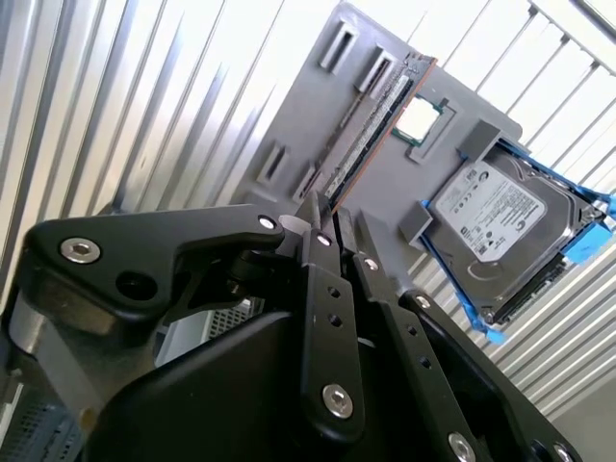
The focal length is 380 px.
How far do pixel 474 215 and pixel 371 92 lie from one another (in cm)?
13.3

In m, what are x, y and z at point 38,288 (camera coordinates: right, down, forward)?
(-0.045, 0.010, 0.062)

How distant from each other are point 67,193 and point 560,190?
1.360ft

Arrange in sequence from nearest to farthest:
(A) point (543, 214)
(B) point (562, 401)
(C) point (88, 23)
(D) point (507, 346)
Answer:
(A) point (543, 214) → (C) point (88, 23) → (D) point (507, 346) → (B) point (562, 401)

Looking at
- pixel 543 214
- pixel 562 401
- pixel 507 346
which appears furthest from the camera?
pixel 562 401

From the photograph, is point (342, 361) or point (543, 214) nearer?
point (342, 361)

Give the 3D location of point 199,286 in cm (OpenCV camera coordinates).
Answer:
(-2.8, 1.4, 9.8)

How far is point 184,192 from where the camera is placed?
367mm

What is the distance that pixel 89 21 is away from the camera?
0.295m

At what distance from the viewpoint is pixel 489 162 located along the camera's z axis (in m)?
0.319

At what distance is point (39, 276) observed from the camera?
6.2 centimetres

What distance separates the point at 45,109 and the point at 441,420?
386 mm

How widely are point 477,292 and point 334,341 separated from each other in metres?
0.234

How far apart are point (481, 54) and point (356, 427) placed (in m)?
0.346

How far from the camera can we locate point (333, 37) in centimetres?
30.2

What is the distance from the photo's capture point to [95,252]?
0.068 m

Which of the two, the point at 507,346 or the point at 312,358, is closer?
the point at 312,358

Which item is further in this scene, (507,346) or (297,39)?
(507,346)

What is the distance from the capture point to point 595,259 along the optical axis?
436 millimetres

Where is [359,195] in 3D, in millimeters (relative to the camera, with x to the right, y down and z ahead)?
(51, -33, 369)

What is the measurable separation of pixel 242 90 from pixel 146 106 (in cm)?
8.4

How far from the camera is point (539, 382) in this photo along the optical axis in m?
0.544

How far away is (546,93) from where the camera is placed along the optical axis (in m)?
0.339
